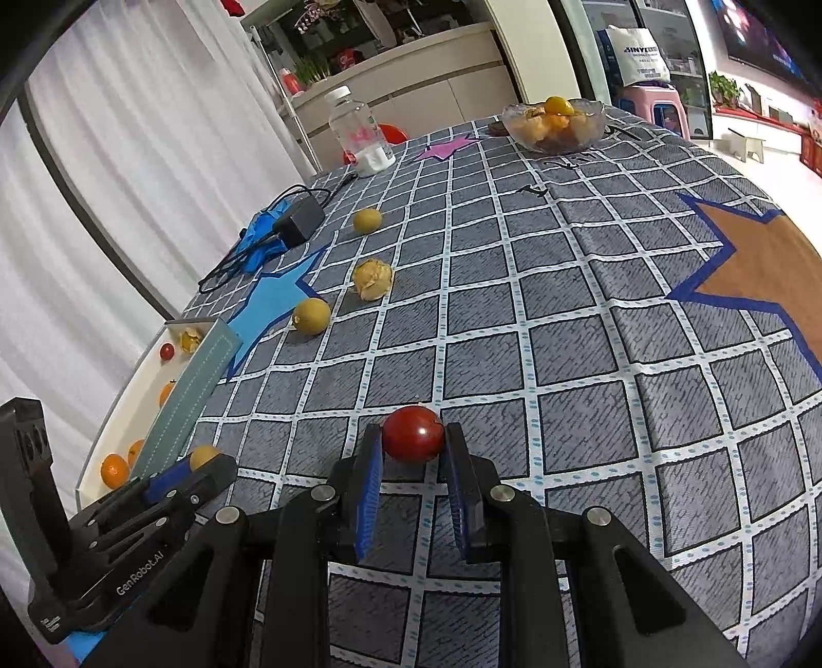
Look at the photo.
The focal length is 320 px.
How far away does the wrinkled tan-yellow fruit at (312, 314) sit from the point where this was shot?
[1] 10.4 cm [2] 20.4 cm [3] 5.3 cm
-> [2]
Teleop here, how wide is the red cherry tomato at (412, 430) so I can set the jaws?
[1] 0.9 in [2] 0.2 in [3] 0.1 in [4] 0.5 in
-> [1]
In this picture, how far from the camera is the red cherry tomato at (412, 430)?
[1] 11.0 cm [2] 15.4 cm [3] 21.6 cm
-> [1]
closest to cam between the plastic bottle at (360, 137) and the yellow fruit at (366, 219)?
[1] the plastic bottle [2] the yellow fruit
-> [2]
